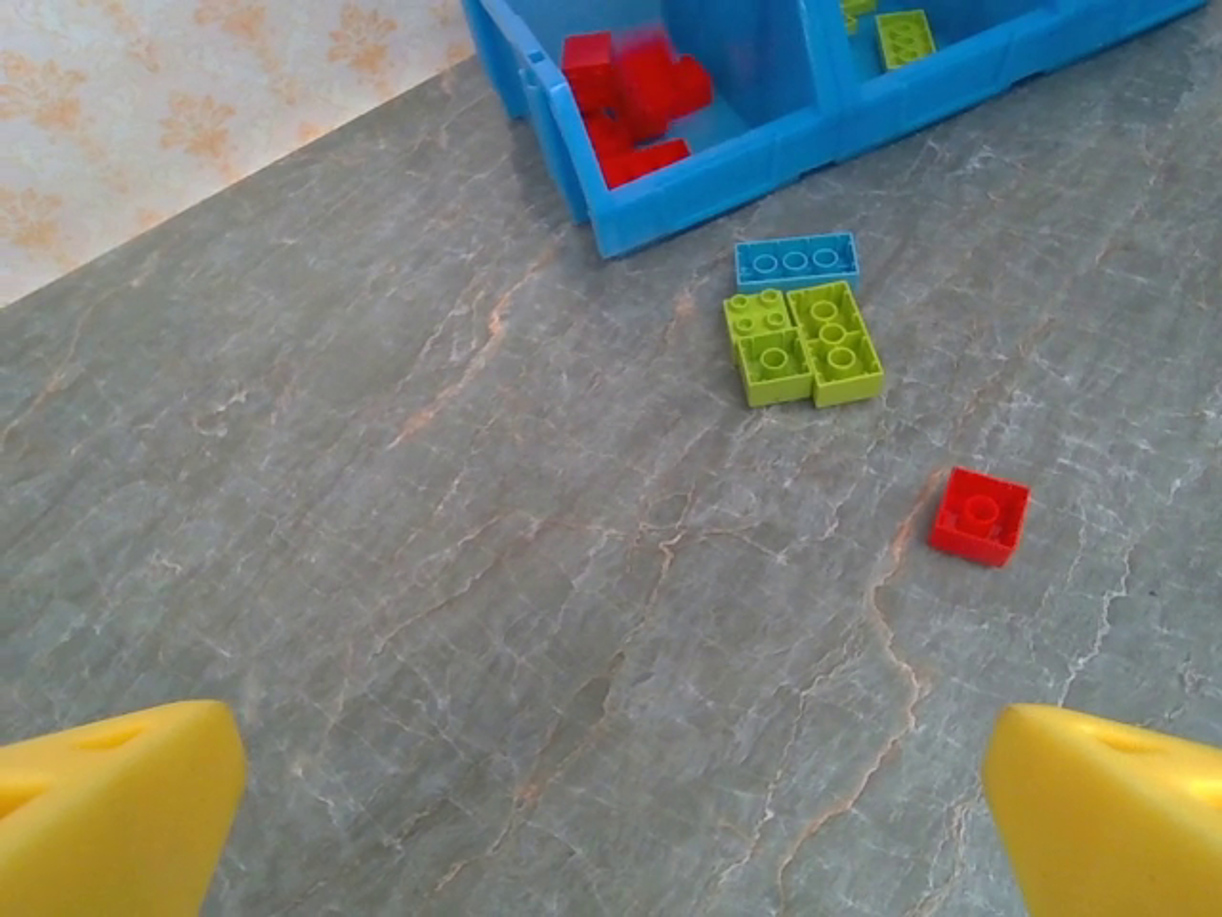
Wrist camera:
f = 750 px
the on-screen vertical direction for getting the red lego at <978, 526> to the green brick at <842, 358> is up
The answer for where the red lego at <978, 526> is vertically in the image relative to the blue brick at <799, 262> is down.
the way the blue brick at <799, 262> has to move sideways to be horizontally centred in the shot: left.
